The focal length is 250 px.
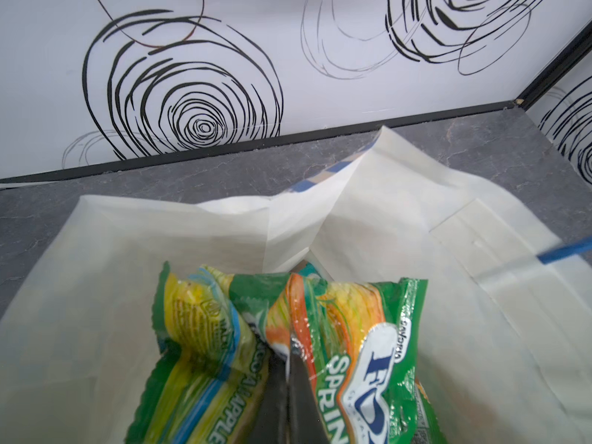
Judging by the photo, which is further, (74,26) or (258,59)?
(258,59)

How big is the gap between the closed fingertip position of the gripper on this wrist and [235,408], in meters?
0.021

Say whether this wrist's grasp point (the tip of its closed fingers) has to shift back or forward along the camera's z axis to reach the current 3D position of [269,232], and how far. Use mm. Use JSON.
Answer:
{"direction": "forward", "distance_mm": 70}

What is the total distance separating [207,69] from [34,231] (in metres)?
0.348

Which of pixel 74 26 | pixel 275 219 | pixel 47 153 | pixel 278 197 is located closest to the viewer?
pixel 278 197

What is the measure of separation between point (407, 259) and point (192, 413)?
0.177 meters

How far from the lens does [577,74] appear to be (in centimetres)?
55.4

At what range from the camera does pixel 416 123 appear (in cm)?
56.6

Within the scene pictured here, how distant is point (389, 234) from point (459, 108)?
0.571 metres

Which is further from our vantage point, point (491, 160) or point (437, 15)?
point (491, 160)

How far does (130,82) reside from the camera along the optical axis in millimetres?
365

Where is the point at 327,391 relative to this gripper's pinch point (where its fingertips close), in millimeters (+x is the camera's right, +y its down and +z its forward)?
(16, 8, 1)

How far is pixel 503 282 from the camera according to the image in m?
0.151

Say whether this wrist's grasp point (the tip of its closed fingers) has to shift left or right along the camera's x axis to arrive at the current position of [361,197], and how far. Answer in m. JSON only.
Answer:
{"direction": "right", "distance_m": 0.053}

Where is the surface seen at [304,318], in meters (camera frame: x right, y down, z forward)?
(0.003, 0.036, 0.098)

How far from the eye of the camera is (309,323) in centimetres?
9.8

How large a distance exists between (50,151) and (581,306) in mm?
639

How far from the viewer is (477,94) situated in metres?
0.585

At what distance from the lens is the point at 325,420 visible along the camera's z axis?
9.0 cm

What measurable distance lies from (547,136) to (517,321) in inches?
28.12

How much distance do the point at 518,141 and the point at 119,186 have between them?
793 millimetres

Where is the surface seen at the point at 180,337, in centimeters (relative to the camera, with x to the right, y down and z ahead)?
(-4.2, 3.9, 8.7)

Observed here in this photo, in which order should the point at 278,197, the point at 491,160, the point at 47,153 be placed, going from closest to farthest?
1. the point at 278,197
2. the point at 47,153
3. the point at 491,160

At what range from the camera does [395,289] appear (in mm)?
105

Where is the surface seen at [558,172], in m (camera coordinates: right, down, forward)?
(0.534, -0.094, 0.524)

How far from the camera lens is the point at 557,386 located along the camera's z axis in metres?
0.140

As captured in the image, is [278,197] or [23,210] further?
[23,210]
